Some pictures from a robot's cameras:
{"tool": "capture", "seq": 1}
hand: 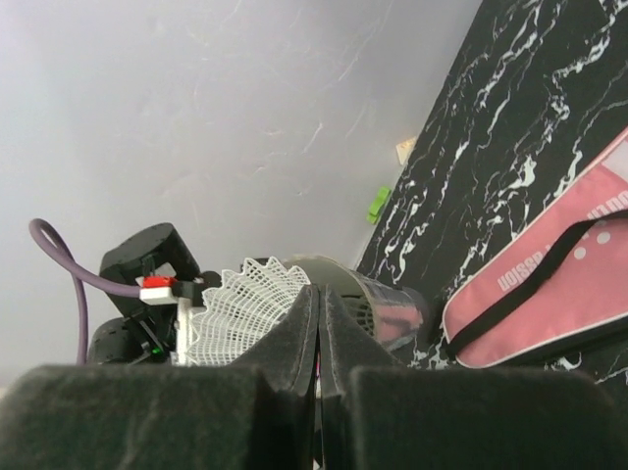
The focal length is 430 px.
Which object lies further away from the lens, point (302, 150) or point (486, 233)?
Point (302, 150)

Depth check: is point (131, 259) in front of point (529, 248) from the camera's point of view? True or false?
True

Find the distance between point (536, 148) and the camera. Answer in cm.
48.9 cm

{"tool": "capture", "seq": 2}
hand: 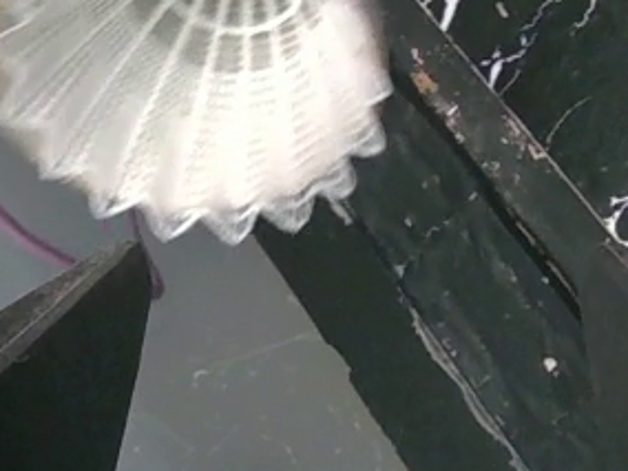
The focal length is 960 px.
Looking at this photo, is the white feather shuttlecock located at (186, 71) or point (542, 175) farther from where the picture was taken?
Point (542, 175)

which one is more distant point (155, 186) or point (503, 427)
Point (503, 427)

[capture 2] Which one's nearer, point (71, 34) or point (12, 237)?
Point (71, 34)

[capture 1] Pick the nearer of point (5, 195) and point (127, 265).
Point (127, 265)

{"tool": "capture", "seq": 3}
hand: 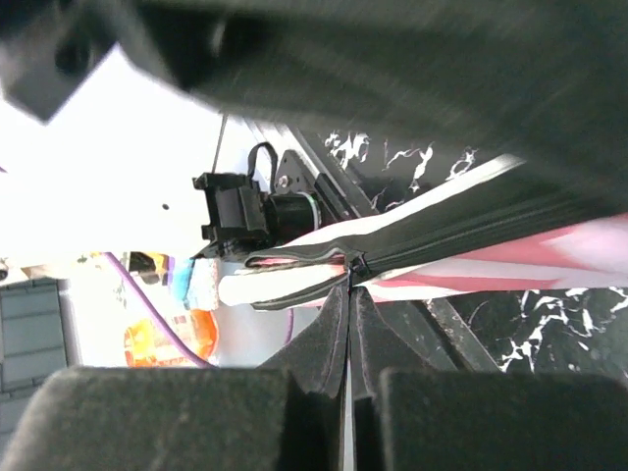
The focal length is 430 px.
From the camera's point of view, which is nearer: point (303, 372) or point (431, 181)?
Point (303, 372)

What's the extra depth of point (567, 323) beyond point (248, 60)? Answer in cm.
18.6 cm

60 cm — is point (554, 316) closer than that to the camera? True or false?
True

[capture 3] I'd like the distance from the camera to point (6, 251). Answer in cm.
32.4 cm

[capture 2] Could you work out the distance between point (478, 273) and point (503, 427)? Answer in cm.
6.9 cm

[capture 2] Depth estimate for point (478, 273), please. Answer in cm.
42.4 cm

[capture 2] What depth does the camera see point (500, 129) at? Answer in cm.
41.1 cm

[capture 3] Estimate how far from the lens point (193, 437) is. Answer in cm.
3.1 cm

